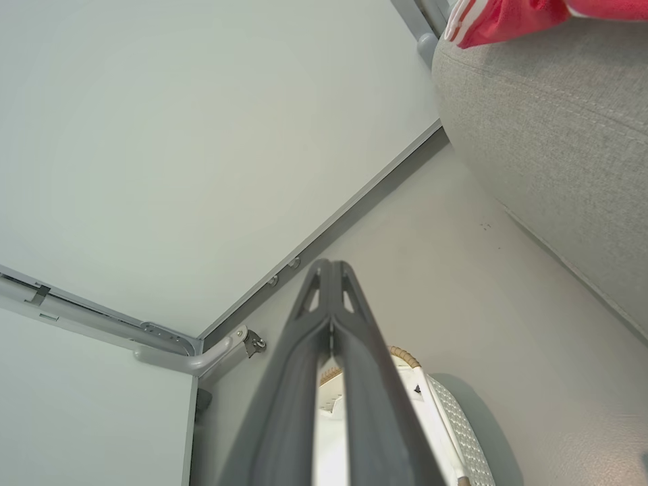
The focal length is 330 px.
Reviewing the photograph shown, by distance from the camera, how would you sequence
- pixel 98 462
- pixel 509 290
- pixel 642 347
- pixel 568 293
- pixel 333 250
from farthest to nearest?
pixel 333 250 > pixel 98 462 > pixel 509 290 > pixel 568 293 > pixel 642 347

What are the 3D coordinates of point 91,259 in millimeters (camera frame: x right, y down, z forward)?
(-573, 40, 797)

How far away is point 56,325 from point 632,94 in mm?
998

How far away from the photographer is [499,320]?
506mm

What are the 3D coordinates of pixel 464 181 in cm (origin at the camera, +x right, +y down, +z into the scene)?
(29.6, -13.0, 70.4)

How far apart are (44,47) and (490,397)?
89.4cm

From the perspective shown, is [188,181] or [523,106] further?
[188,181]

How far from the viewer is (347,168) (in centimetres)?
77.5

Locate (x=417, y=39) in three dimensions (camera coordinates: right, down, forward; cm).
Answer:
(17.7, -38.3, 64.1)

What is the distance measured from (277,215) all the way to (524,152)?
1.985ft

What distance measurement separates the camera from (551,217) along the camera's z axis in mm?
296

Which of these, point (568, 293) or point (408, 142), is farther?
point (408, 142)

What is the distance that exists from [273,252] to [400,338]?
0.42 m

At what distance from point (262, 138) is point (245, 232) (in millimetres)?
240

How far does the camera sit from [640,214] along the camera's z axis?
0.19m

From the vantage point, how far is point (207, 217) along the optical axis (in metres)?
0.79

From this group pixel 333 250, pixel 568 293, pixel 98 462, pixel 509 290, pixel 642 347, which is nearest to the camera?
pixel 642 347

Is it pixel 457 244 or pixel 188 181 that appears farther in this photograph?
pixel 188 181

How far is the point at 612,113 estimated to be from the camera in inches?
7.77

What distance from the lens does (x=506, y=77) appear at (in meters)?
0.28

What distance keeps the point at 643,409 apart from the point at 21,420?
37.72 inches

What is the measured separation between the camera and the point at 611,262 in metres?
0.24

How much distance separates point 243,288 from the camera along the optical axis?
0.94 meters
